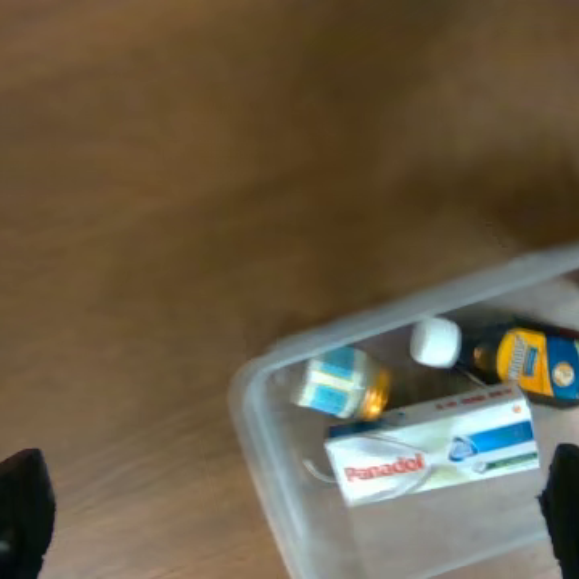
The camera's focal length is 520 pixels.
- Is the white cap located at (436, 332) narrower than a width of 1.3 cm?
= No
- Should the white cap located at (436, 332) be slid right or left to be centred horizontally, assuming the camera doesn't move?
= left
